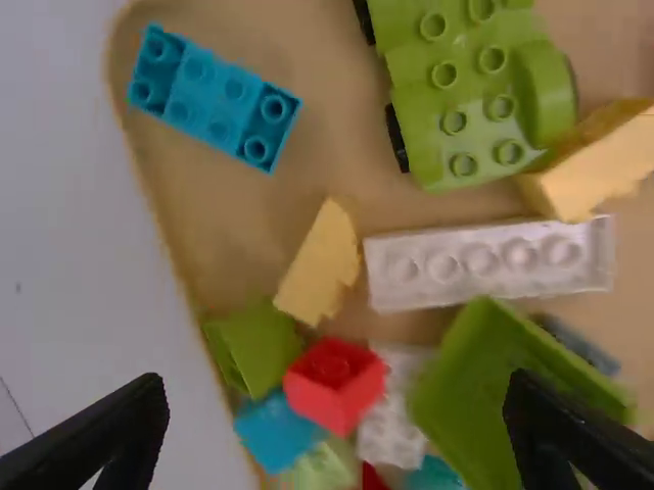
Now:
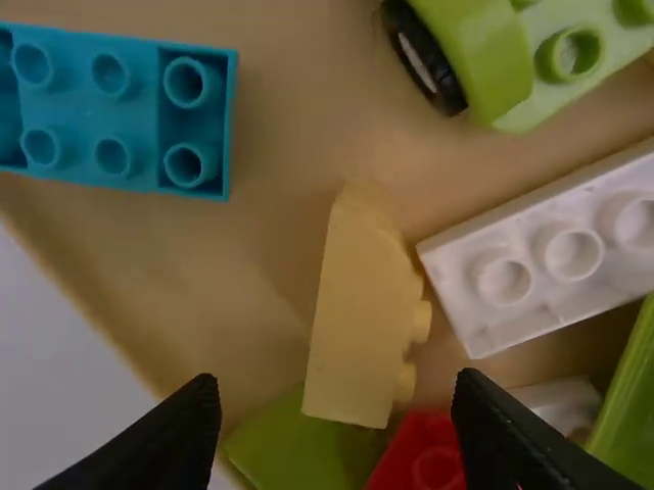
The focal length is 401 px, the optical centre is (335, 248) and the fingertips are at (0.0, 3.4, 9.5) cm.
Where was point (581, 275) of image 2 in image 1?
[446, 281]
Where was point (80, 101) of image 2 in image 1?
[210, 96]
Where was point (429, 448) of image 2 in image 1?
[332, 357]
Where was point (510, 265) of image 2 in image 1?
[411, 264]
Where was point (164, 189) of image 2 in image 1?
[238, 157]
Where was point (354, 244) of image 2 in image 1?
[330, 223]
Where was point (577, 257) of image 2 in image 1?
[448, 271]
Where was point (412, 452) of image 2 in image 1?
[321, 355]
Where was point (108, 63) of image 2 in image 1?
[235, 84]
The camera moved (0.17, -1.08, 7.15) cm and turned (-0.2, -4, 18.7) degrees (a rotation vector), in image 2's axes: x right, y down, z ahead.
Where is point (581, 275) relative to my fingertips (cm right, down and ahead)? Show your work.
Match in image 1: (446, 281)
Lens distortion: small
With the camera's turn undone = (446, 281) rotated by (0.2, 4, -18.7) degrees = (481, 238)
Disparity in x = 481 - 581 = -100 px
Pixels from centre = 481 - 335 = 146 px
Depth = (focal length · move right - pixels from centre · move ahead) / disparity = (401 · 0.17 - 146 · 7.15) / (-100) = (68.17 - 1043.9) / (-100) = -975.73 / (-100) = 9.8 cm
Right of the camera = (x - centre x) · depth / focal length = (581 - 335) · 9.8 / 401 = 6.0 cm
Down from the camera = (y - centre y) · depth / focal length = (275 - 248) · 9.8 / 401 = 0.7 cm
From the fingertips = (right, down, depth) - fingertips = (6.0, 0.7, 9.8) - (0.0, 3.4, 9.5) = (6.0, -2.7, 0.3) cm
Between the fingers? no
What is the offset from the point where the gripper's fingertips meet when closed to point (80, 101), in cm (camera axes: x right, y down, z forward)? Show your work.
Match in image 1: (210, 96)
Lens distortion: small
With the camera's turn undone = (210, 96) rotated by (0.2, 4, -18.7) degrees = (198, 141)
Disparity in x = 198 - 80 = 118 px
Pixels from centre = 198 - 335 = -137 px
Depth = (focal length · move right - pixels from centre · move ahead) / disparity = (401 · 0.17 - (-137) · 7.15) / 118 = (68.17 - (-979.55)) / 118 = 1047.72 / 118 = 8.9 cm
Right of the camera = (x - centre x) · depth / focal length = (80 - 335) · 8.9 / 401 = -5.7 cm
Down from the camera = (y - centre y) · depth / focal length = (101 - 248) · 8.9 / 401 = -3.3 cm
From the fingertips = (right, down, depth) - fingertips = (-5.7, -3.3, 8.9) - (0.0, 3.4, 9.5) = (-5.7, -6.7, -0.6) cm
Between the fingers? no
